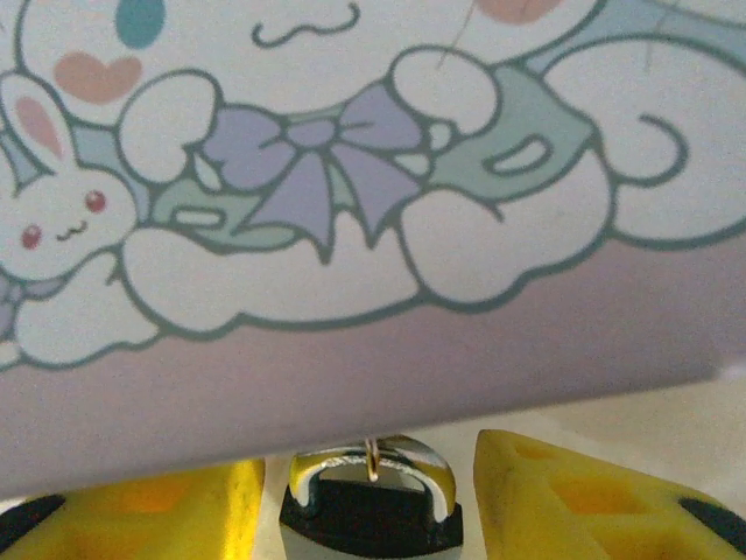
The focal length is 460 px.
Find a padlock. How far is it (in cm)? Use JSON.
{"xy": [332, 519], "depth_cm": 8.5}
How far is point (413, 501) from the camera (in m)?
0.085
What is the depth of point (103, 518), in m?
0.060
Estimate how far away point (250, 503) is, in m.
0.086
